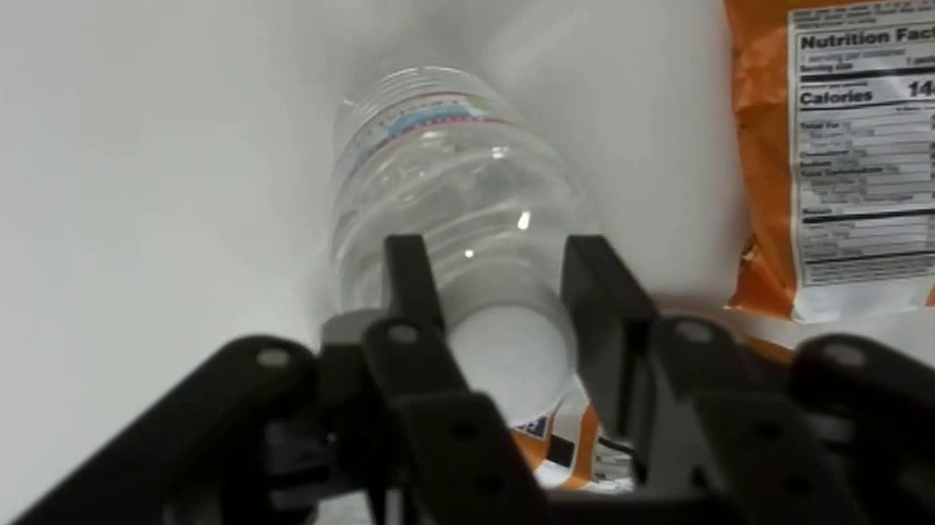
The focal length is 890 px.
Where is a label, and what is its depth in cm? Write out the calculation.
Location: (872, 83)
Edge pixels: (870, 3), (876, 280)
Size in the image = √((876 − 870)² + (280 − 3)²) = 277 px
Real size ≈ 10.3 cm
Depth = focal length × real size / size in the image = 890 × 10.3 / 277 = 33.1 cm
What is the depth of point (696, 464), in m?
0.101
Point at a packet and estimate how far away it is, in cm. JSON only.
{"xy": [921, 38], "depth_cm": 31.0}
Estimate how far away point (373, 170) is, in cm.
20.3
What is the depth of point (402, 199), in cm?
19.3
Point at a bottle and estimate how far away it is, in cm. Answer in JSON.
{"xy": [448, 176], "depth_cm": 19.6}
